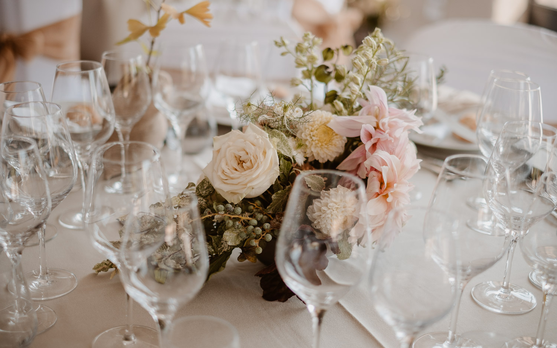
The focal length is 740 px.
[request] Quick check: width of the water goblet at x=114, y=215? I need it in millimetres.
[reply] Approximately 74 mm.
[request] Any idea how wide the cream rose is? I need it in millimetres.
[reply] Approximately 79 mm.
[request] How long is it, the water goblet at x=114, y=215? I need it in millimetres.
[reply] Approximately 195 mm.
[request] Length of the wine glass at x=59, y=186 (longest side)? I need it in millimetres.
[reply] Approximately 237 mm.
